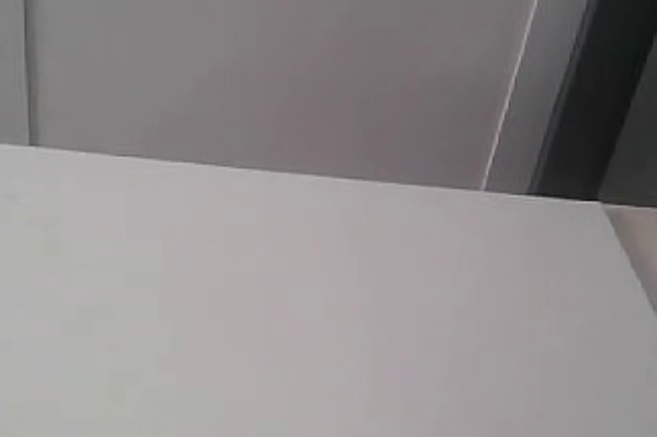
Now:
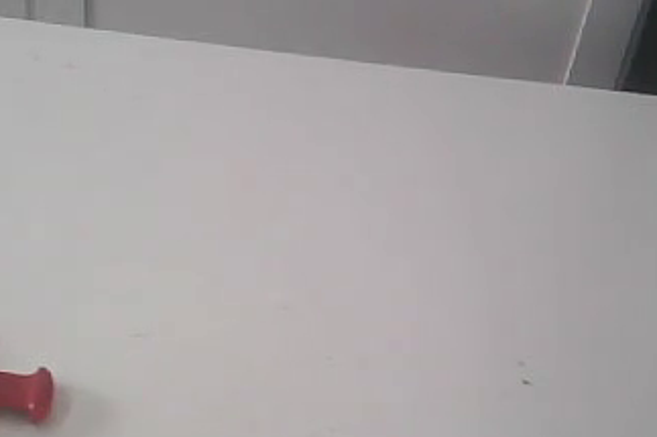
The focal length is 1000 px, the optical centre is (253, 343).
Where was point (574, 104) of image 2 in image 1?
[493, 215]
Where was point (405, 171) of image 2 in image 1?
[330, 309]
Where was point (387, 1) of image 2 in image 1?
[319, 83]
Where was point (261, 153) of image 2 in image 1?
[193, 295]
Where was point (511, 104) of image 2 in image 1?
[433, 218]
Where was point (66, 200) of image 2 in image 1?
[5, 366]
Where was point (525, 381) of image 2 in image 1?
out of view
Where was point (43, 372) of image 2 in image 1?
out of view
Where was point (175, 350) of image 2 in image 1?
out of view
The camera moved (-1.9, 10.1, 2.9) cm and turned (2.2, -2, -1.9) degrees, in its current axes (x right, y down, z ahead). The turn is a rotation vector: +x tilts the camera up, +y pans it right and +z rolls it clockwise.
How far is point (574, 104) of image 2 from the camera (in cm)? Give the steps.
In image 1: (493, 215)
Lens distortion: small
With the camera's turn undone = (493, 215) rotated by (-2.2, 2, 1.9) degrees = (533, 261)
Parallax in y = 261 - 104 = 157 px
Pixels from centre = 261 - 343 = -82 px
Depth = (focal length * move down - pixels from centre * move ahead) / parallax = (1000 * 10.1 - (-82) * 2.9) / 157 = (10100 - (-237.8)) / 157 = 10337.8 / 157 = 65.8 cm
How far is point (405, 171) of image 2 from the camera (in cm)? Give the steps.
In image 1: (330, 309)
Lens distortion: small
With the camera's turn undone = (330, 309) rotated by (-2.2, 2, 1.9) degrees = (366, 351)
Parallax in y = 351 - 171 = 180 px
Pixels from centre = 351 - 343 = 8 px
Depth = (focal length * move down - pixels from centre * move ahead) / parallax = (1000 * 10.1 - 8 * 2.9) / 180 = (10100 - 23.2) / 180 = 10076.8 / 180 = 56.0 cm
